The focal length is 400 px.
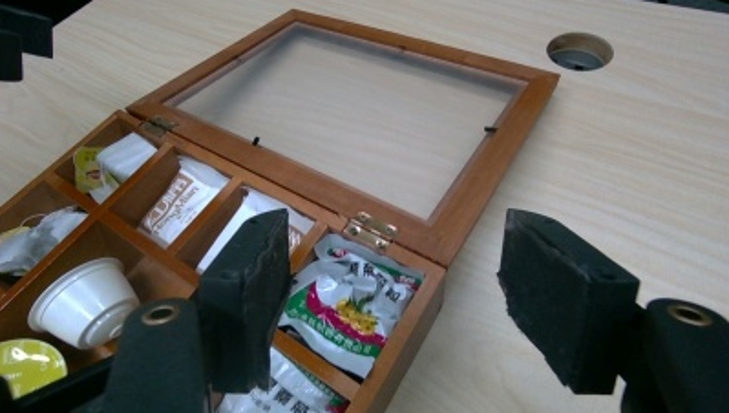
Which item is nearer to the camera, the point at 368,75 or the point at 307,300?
the point at 307,300

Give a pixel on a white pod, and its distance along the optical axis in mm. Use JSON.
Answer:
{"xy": [84, 298], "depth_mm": 209}

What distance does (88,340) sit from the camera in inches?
8.35

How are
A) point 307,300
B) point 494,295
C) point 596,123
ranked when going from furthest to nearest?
point 596,123 > point 494,295 > point 307,300

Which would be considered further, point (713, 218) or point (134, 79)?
point (134, 79)

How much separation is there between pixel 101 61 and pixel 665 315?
19.94 inches

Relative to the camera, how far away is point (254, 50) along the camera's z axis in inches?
13.65

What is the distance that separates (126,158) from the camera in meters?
0.261

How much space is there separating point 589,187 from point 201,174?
24.9 cm

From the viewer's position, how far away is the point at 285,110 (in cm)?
33.3

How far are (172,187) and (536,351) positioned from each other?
23.6 centimetres

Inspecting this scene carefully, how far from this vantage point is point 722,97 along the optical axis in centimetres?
28.0

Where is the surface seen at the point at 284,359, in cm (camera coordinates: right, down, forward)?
(-3.5, 6.6, 17.1)

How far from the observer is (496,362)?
8.19 inches

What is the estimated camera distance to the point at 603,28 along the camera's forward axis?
336 mm

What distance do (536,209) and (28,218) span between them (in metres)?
0.328

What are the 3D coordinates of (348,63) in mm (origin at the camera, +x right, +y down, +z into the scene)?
(-15, -128, 356)

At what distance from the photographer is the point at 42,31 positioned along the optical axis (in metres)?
0.234
